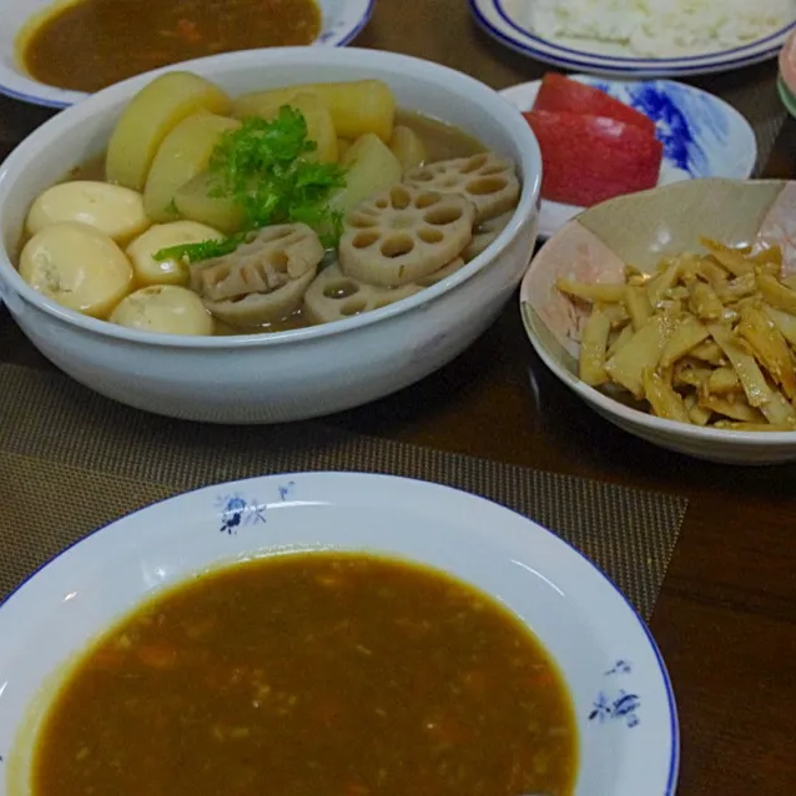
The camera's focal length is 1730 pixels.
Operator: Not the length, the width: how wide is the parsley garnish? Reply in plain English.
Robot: The parsley garnish: about 6.8 centimeters.
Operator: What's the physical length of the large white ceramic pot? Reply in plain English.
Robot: close to 22.6 centimeters
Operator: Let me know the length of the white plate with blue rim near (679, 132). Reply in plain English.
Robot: 13.5 centimeters.
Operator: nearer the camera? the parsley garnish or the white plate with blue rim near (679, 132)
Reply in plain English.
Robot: Closer: the parsley garnish
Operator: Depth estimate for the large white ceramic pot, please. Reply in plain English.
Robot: Close to 70.4 centimeters.
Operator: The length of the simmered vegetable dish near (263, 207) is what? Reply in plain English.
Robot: I'd guess 22.4 centimeters.
